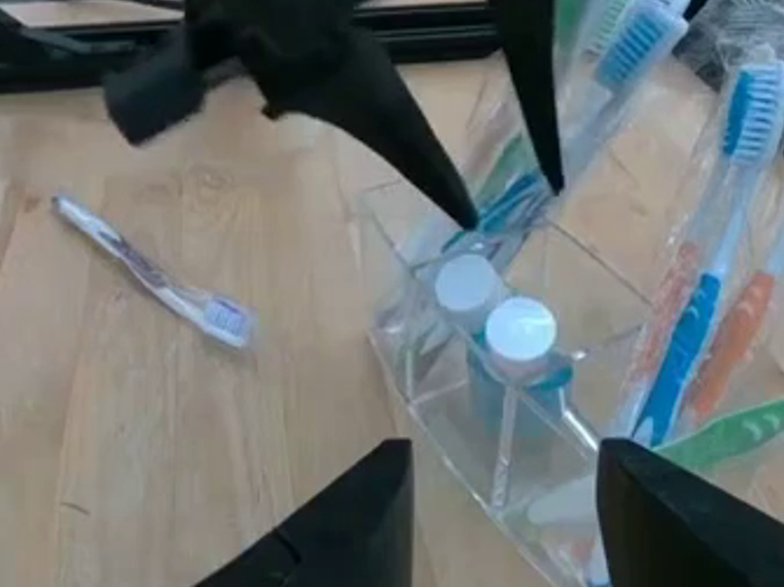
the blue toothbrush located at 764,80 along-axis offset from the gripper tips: 14 centimeters
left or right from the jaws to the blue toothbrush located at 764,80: right
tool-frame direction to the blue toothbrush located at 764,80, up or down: up
